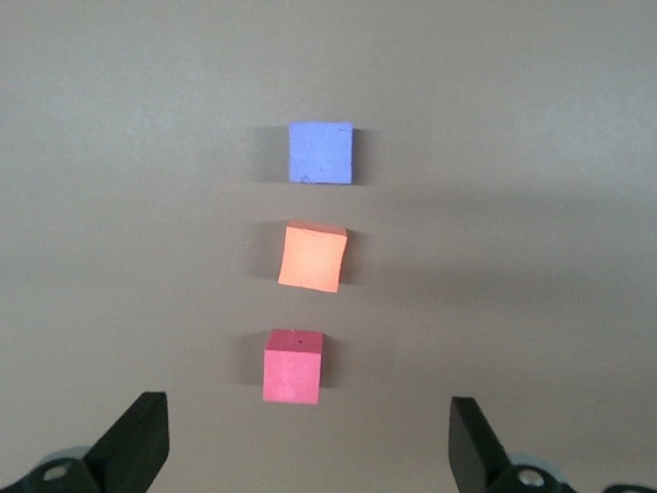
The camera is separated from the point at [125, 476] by 123mm.
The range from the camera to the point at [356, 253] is 546mm.
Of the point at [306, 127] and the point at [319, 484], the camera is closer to the point at [306, 127].
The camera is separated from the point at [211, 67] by 510mm.
